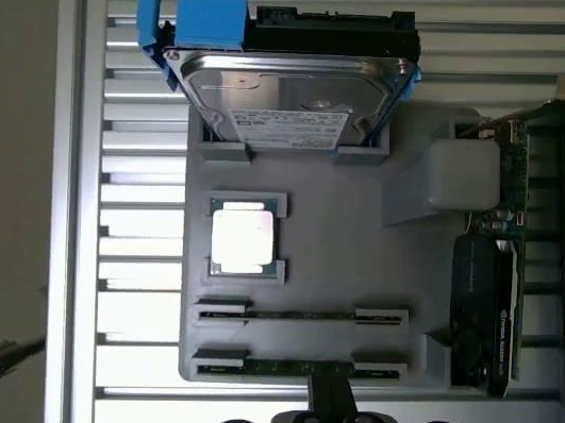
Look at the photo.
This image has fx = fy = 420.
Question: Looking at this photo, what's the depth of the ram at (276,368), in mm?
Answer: 285 millimetres

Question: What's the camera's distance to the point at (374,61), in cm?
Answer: 16.4 centimetres

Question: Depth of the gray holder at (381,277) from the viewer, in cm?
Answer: 30.0 centimetres

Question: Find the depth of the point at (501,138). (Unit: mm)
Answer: 242 millimetres

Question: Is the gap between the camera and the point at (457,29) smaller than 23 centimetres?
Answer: no

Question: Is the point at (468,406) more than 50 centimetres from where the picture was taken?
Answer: no

